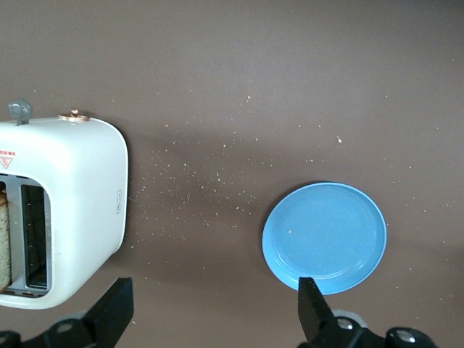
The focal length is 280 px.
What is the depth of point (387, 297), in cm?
49.9
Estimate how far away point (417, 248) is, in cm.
47.4
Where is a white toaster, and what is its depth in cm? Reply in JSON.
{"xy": [63, 162], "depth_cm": 29.4}
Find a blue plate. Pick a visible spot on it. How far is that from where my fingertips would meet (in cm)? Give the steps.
Where the fingertips would meet: pixel (216, 283), depth ≈ 16.4 cm
Blue plate: pixel (324, 235), depth ≈ 46.7 cm
Forward = object depth - fingertip depth = 46.7 - 16.4 = 30.3 cm
Right of the fingertips ≈ 16.0 cm
Down from the fingertips ≈ 3.5 cm
Straight-line distance = √(forward² + right² + down²) = √(30.3² + 16.0² + 3.5²) = 34.4 cm
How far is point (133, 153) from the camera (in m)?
0.45
